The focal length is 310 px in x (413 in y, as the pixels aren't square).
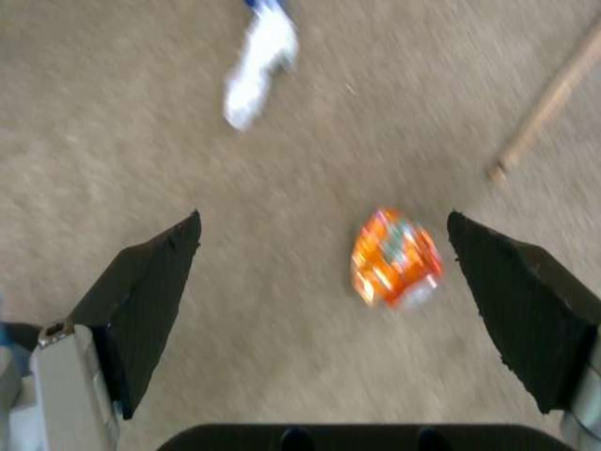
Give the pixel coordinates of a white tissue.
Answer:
(260, 69)

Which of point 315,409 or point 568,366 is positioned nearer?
point 568,366

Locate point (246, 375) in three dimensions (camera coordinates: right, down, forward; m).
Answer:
(-0.065, 0.135, 0.365)

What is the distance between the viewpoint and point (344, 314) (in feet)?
1.174

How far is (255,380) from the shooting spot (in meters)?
0.363

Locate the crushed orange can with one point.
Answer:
(395,257)

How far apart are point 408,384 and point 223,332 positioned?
223 millimetres

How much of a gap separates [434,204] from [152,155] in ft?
1.246

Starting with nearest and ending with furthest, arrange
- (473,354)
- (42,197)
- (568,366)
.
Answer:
(568,366), (473,354), (42,197)

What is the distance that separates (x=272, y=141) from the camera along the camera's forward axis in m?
0.404

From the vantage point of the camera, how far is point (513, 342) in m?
0.089

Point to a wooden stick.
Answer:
[551,101]

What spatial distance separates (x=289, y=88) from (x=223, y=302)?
0.229 meters

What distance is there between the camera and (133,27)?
1.540 feet

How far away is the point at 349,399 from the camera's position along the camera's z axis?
344 millimetres

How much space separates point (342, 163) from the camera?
0.385 meters

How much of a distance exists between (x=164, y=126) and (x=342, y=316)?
0.316 meters

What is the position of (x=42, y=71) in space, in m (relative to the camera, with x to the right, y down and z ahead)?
(-0.413, -0.186, 0.484)

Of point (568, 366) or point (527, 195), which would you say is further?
point (527, 195)

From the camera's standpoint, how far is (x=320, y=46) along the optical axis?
414mm
